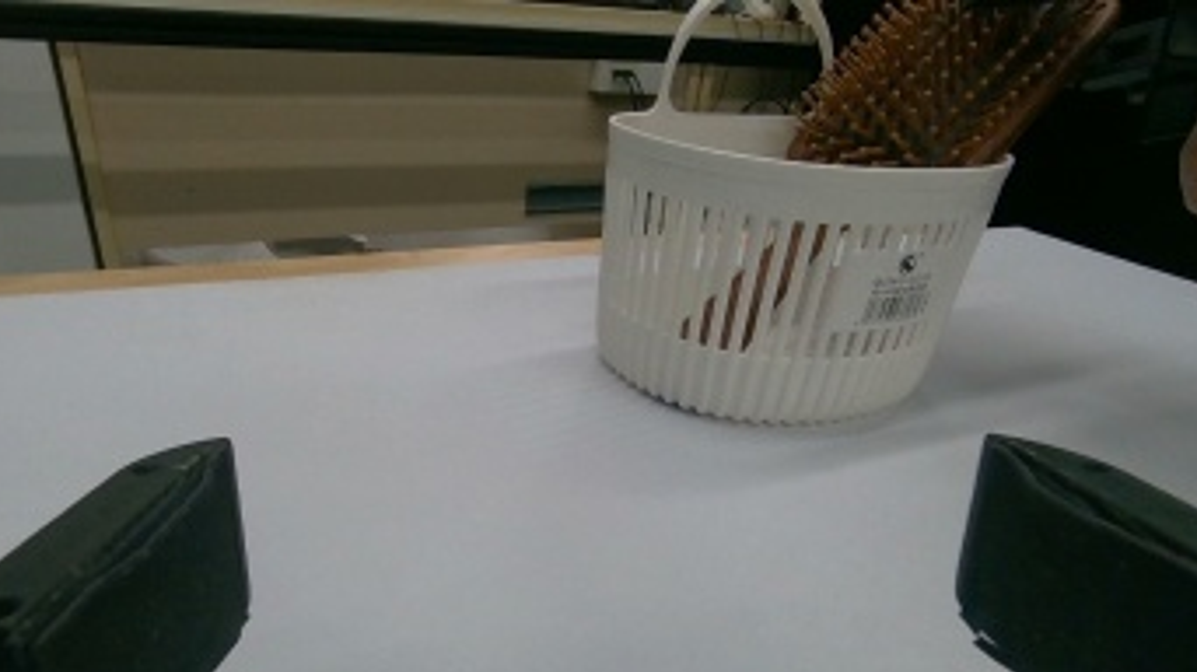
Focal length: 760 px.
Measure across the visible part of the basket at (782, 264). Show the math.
Real size ≈ 14.6 cm
Opposite edges: (612, 158), (938, 334)
Apparent size = sqrt((938 - 612)^2 + (334 - 158)^2) = 370 px
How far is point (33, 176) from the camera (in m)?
1.183
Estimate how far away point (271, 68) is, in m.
1.263
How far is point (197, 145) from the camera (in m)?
1.281
